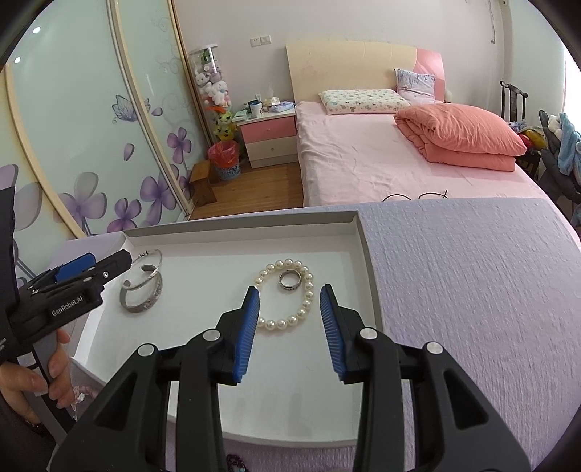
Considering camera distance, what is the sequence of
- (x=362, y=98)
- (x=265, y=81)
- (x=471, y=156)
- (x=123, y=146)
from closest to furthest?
(x=471, y=156)
(x=123, y=146)
(x=362, y=98)
(x=265, y=81)

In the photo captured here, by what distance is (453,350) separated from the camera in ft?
0.445

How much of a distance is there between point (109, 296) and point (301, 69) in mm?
1980

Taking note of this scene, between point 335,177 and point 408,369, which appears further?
point 335,177

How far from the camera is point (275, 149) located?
1.765 m

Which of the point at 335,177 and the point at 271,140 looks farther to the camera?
the point at 271,140

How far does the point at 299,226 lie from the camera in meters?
0.242

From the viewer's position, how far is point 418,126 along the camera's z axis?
3.094 ft

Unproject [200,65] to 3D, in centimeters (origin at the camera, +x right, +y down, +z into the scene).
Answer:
(-73.0, -140.1, 133.8)

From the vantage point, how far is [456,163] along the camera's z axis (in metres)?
0.819

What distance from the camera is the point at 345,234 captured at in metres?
0.235

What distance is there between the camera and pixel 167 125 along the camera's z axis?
1284 mm

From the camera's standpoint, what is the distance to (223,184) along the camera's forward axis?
1.805 metres

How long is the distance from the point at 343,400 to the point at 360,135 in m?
1.252

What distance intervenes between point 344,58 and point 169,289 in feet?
6.692

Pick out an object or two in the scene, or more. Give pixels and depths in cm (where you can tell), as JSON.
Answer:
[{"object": "pearl bracelet", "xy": [291, 294]}, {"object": "lilac cloth", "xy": [472, 290], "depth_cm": 16.8}]

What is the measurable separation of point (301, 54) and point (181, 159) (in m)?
1.305

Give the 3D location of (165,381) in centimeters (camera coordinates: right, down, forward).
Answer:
(-4.6, 5.4, 6.1)
